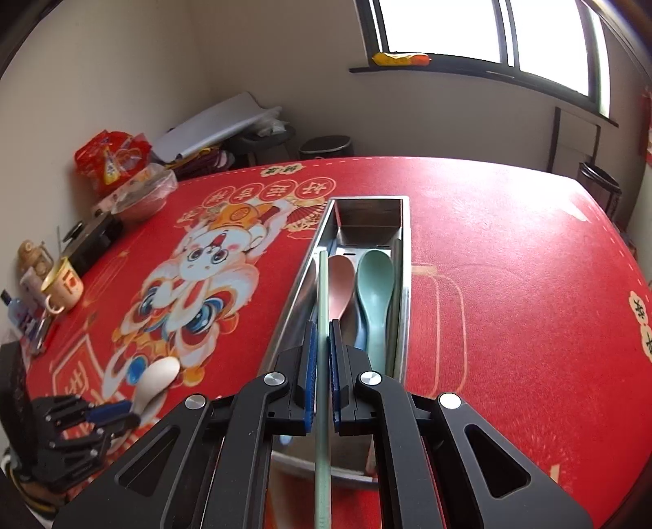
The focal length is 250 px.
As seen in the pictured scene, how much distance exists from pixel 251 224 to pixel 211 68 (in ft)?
4.110

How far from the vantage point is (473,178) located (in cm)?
36.6

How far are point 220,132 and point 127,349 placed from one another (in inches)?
34.63

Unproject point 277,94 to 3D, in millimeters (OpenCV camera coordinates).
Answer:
(-218, -870, 1010)

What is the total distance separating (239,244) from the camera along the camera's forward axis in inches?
13.48

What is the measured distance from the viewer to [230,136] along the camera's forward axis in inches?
34.26

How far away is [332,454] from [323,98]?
1262 mm

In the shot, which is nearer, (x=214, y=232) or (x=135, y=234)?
(x=214, y=232)

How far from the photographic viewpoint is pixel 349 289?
228 mm

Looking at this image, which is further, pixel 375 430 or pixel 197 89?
pixel 197 89

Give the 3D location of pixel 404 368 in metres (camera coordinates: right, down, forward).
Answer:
(0.051, 0.061, 0.143)

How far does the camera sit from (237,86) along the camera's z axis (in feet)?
3.295

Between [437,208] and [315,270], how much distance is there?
0.675 ft

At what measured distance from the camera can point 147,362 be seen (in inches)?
8.73

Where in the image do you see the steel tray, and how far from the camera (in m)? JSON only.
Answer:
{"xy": [404, 285], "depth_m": 0.188}

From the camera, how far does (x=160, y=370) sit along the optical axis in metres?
0.198

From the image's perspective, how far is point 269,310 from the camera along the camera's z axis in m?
0.249

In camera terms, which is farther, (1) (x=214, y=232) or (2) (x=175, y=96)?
(2) (x=175, y=96)
